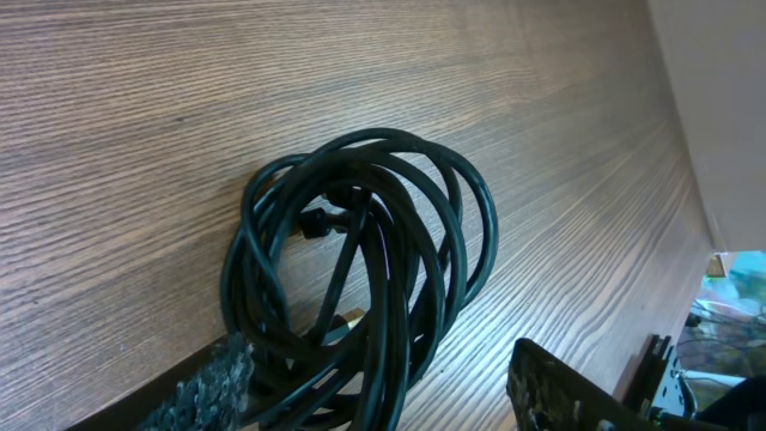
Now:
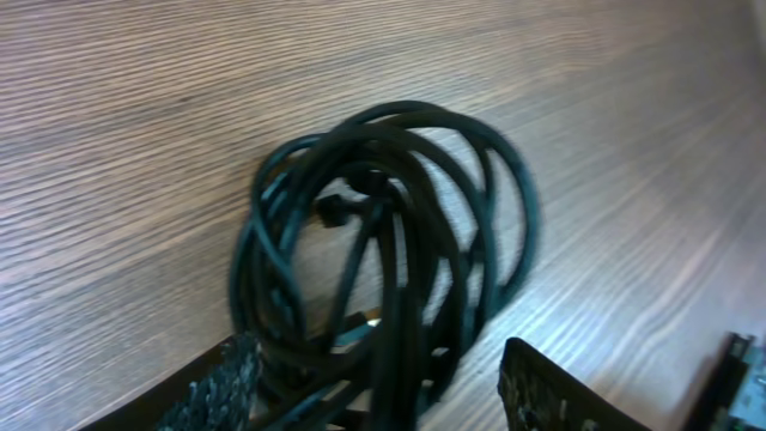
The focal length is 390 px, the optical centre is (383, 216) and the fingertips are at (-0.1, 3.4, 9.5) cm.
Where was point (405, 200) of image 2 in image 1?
[386, 211]
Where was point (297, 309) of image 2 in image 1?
[282, 312]
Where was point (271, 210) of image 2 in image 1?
[260, 221]
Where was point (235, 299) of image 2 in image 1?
[227, 302]
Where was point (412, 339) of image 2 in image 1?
[396, 327]
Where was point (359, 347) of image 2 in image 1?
[349, 338]
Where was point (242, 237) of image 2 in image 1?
[233, 246]
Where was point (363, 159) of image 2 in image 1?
[347, 178]
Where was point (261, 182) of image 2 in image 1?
[252, 195]
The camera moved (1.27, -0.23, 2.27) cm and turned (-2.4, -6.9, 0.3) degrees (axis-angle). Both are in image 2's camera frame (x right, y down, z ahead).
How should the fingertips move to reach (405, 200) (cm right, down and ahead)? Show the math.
In image 1: (386, 211)
Lens distortion: small
Corrected for the turn = (386, 211) rotated by (2.4, 6.9, -0.3) degrees = (433, 194)
Disparity in x = 433 - 405 = 28 px
Pixels from centre = 433 - 383 = 50 px
Depth = (focal length × move right - pixels from centre × move ahead) / disparity = (390 × 1.27 - 50 × 2.27) / 28 = (495.3 - 113.5) / 28 = 381.8 / 28 = 13.6 cm
Right of the camera = (x - centre x) × depth / focal length = (405 - 383) × 13.6 / 390 = 0.8 cm
Down from the camera = (y - centre y) × depth / focal length = (200 - 216) × 13.6 / 390 = -0.6 cm
From the fingertips = (right, down, depth) - fingertips = (0.8, -0.6, 13.6) - (-0.1, 3.4, 9.5) = (0.9, -4.0, 4.1) cm
Would closing now pinch that exact spot? no
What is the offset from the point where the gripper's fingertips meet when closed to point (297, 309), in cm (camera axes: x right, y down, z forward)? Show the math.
In image 1: (282, 312)
Lens distortion: small
Corrected for the turn = (282, 312) rotated by (2.4, 6.9, -0.3) degrees = (332, 293)
Disparity in x = 332 - 297 = 35 px
Pixels from centre = 332 - 383 = -51 px
Depth = (focal length × move right - pixels from centre × move ahead) / disparity = (390 × 1.27 - (-51) × 2.27) / 35 = (495.3 - (-115.77)) / 35 = 611.07 / 35 = 17.5 cm
Right of the camera = (x - centre x) × depth / focal length = (297 - 383) × 17.5 / 390 = -3.9 cm
Down from the camera = (y - centre y) × depth / focal length = (309 - 216) × 17.5 / 390 = 4.2 cm
From the fingertips = (right, down, depth) - fingertips = (-3.9, 4.2, 17.5) - (-0.1, 3.4, 9.5) = (-3.8, 0.8, 8.0) cm
Would closing now pinch that exact spot? no
